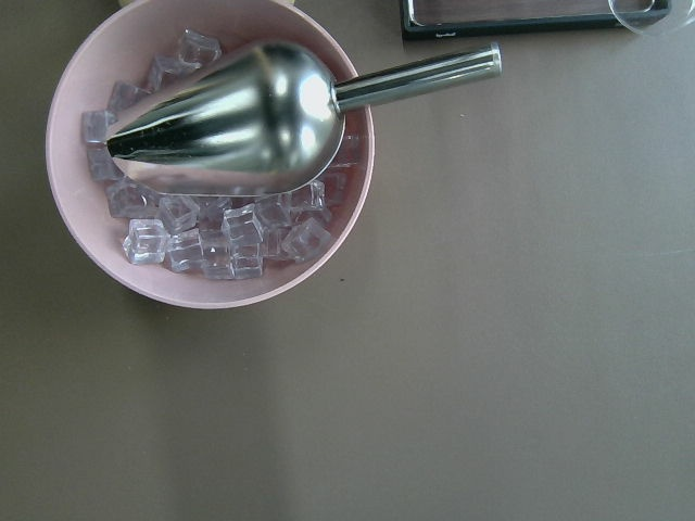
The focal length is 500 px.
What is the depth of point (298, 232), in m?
0.339
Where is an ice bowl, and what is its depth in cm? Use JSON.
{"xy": [146, 29], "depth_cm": 32.5}
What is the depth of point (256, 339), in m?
0.402
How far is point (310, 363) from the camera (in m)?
0.403
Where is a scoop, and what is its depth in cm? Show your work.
Position in the image: (252, 125)
Opposite edges: (275, 43), (333, 157)
Size in pixels = √((333 - 275)² + (157 - 43)²) = 128 px
True size ≈ 7.4 cm
Depth = focal length × true size / size in pixels = 500 × 7.4 / 128 = 28.9 cm
